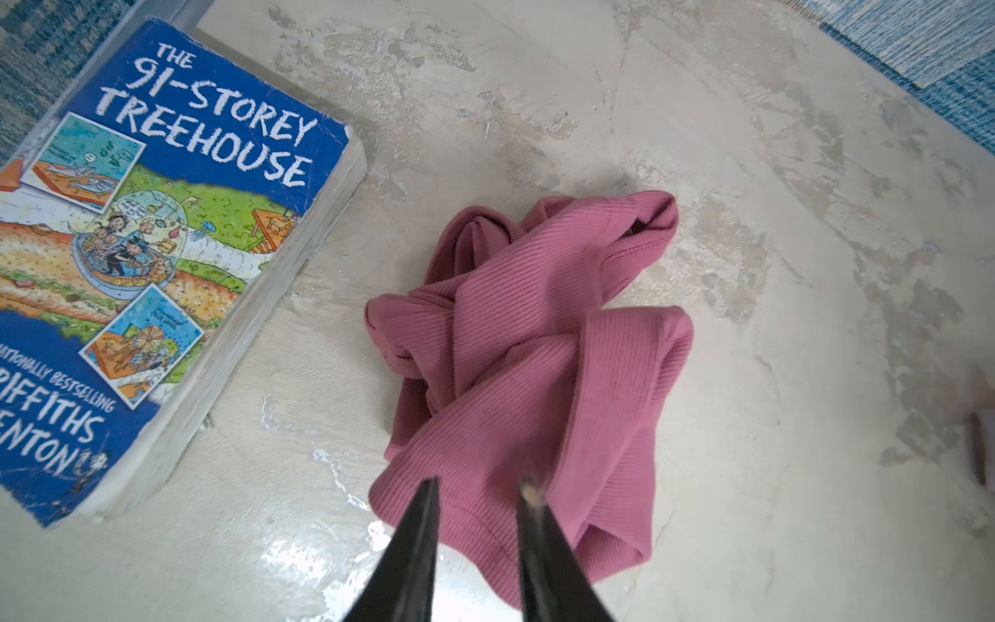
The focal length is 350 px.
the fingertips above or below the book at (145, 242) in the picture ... Below
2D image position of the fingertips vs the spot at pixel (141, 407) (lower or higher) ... Lower
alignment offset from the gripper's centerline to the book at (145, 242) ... Left: 6.1 inches, then up: 1.4 inches
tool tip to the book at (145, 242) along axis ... 3.9 inches
